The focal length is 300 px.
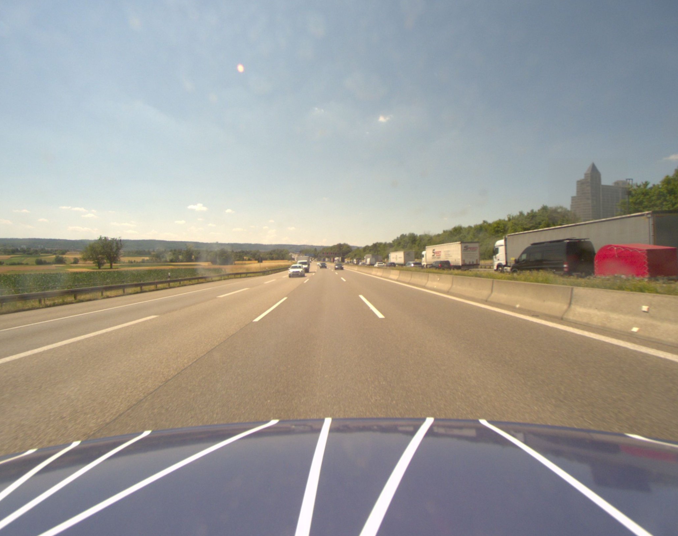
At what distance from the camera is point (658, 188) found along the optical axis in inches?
1580

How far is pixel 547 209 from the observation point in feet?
200

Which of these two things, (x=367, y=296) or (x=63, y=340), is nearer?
(x=63, y=340)

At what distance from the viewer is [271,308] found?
11.9 m

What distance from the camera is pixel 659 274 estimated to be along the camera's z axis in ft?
45.0

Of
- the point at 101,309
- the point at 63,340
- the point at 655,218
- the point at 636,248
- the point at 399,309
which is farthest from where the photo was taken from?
the point at 655,218

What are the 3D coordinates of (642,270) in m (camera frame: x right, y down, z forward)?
(13.99, 0.11, 14.43)

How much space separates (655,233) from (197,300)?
2489 cm

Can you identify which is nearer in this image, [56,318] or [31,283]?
[56,318]

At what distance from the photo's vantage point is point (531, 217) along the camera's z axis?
61.8m

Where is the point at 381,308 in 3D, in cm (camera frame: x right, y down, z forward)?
(150, 144, 1080)

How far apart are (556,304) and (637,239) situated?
15.6 meters

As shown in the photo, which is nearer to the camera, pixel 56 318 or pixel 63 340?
pixel 63 340

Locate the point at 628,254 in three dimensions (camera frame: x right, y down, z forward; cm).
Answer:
(1385, -63, 1497)

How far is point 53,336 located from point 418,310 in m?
10.6

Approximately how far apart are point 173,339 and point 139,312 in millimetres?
6135

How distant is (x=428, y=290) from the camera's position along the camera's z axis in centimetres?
1669

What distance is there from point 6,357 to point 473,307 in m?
12.3

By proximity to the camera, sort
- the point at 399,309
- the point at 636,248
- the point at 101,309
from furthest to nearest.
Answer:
1. the point at 636,248
2. the point at 101,309
3. the point at 399,309

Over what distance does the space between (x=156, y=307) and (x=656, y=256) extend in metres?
22.5

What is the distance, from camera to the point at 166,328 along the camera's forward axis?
8.43m

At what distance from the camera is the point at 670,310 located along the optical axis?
5278 millimetres

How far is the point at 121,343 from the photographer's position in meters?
6.94
